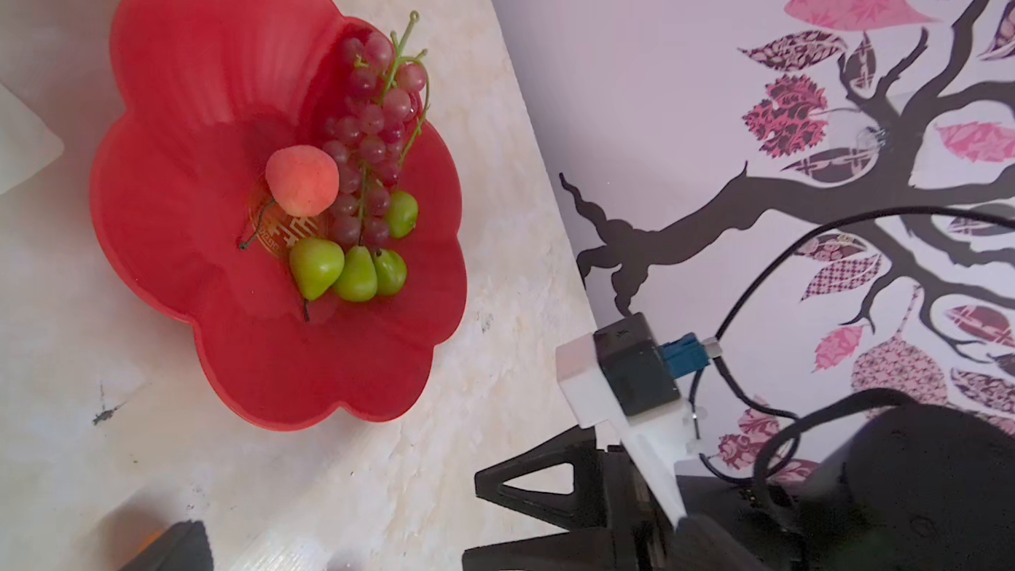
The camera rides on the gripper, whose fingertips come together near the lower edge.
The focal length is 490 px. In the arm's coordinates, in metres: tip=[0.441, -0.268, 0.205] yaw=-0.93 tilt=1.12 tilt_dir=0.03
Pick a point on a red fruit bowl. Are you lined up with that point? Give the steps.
Red fruit bowl: at (227, 65)
Going straight down, the gripper lands at: (92, 509)
Error right in the picture ≈ 0.014 m
Error up in the picture ≈ 0.216 m
Picture right, in the arm's axes = (cos(yaw), sin(yaw)) = (cos(-0.93), sin(-0.93)) = (0.598, -0.802)
Picture up, in the arm's axes = (-sin(yaw), cos(yaw)) = (0.802, 0.598)
Move = error right × picture right + error up × picture up = 0.014 × (0.598, -0.802) + 0.216 × (0.802, 0.598) = (0.182, 0.118) m
New position = tip + move = (0.441, -0.268) + (0.182, 0.118) = (0.623, -0.150) m
Distance to move = √(0.182² + 0.118²) = 0.217 m
Lined up (within 0.02 m)? 0.217 ≥ 0.02, so no
